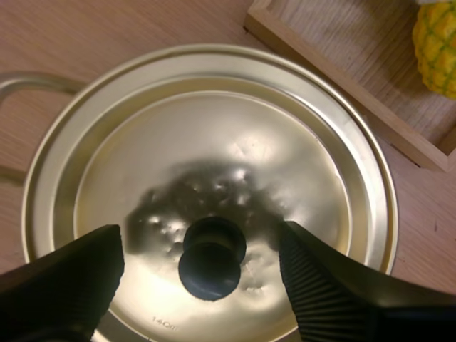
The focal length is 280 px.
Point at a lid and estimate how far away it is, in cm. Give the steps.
Position in the image: (192, 133)
Edge pixels: (25, 193), (393, 193)
Size in the image = 393 - 25 = 368 px
Real size ≈ 16.1 cm
Depth = focal length * real size / size in the image = 280 * 16.1 / 368 = 12.2 cm
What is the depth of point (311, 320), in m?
0.084
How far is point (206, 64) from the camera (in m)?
0.113
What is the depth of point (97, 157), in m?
0.123
